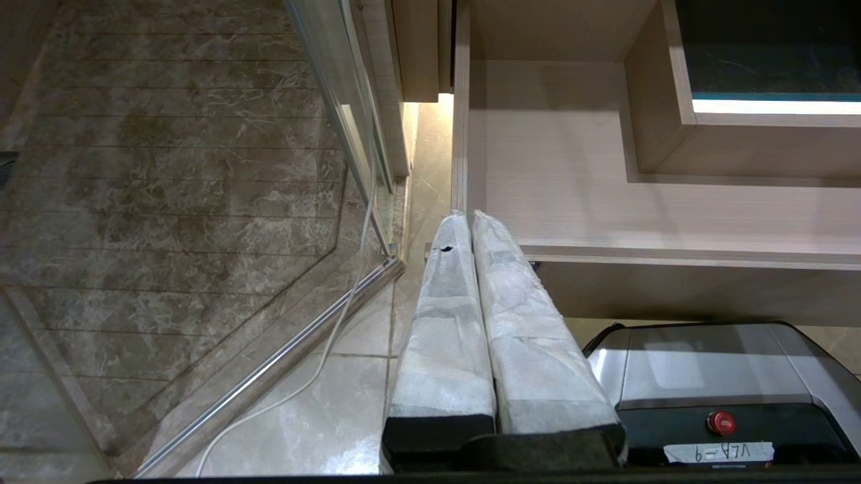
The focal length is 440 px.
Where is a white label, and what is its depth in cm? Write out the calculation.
Location: (718, 453)
Opposite edges: (665, 454), (773, 451)
Size in the image = √((773 − 665)² + (454 − 451)²) = 108 px
Real size ≈ 12.4 cm
Distance from the camera = focal length × real size / size in the image = 440 × 12.4 / 108 = 50.5 cm
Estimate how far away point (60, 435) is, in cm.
67.7
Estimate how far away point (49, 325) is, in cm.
73.9
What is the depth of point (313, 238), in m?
0.797
